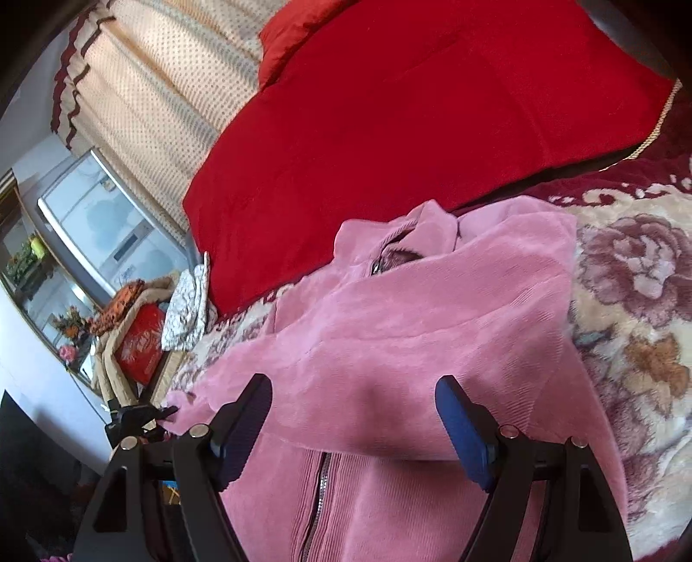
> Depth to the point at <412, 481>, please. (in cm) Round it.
12
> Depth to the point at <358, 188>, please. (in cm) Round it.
44
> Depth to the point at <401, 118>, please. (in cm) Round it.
35
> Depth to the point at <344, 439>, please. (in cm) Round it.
16
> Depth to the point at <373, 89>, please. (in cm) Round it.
36
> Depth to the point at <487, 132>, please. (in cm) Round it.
28
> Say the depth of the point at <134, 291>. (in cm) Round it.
79
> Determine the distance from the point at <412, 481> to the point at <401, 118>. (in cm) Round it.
46
